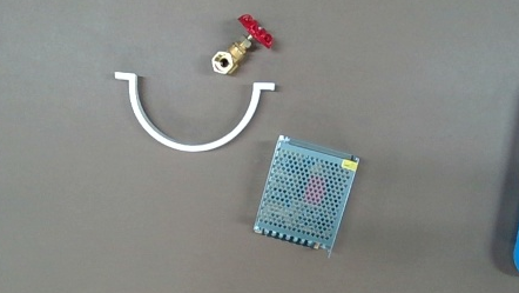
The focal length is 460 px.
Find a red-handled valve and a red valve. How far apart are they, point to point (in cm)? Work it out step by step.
Red-handled valve: pixel (227, 60), depth ≈ 56.7 cm
Red valve: pixel (258, 32), depth ≈ 53.0 cm
Gap in the image plane ≈ 4.6 cm
Depth gap = 56.7 − 53.0 = 3.7 cm
Total distance = √(gap in the image plane² + depth gap²) = √(4.6² + 3.7²) = 5.9 cm
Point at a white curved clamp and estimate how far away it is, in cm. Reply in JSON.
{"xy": [258, 87], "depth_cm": 55.8}
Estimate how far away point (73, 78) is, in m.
0.584
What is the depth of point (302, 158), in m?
0.552
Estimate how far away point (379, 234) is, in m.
0.599
